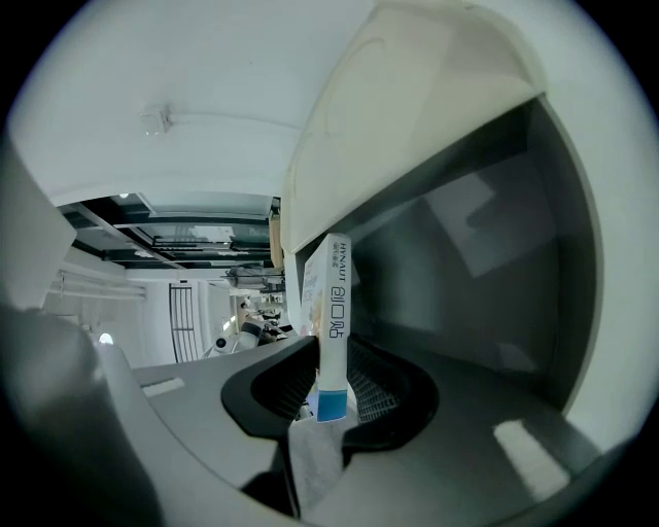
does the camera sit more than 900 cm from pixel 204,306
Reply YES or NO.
NO
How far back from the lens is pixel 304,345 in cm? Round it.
9 cm
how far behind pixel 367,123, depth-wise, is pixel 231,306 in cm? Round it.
414 cm
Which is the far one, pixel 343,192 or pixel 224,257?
pixel 224,257
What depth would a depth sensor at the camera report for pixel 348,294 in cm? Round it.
11 cm
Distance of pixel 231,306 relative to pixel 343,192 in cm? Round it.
535 cm
